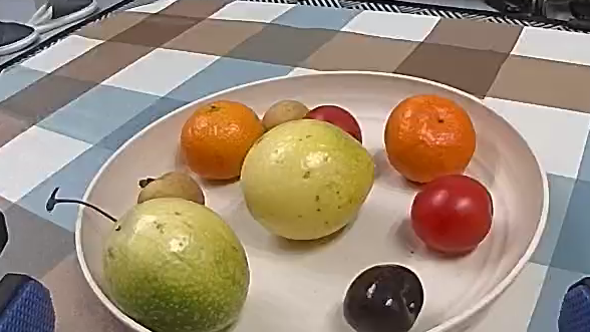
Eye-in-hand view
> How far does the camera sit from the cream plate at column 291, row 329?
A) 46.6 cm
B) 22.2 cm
B
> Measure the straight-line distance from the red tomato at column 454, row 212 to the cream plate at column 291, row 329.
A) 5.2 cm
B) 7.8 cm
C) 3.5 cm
B
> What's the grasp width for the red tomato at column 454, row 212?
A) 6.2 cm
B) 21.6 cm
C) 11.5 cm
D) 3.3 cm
D
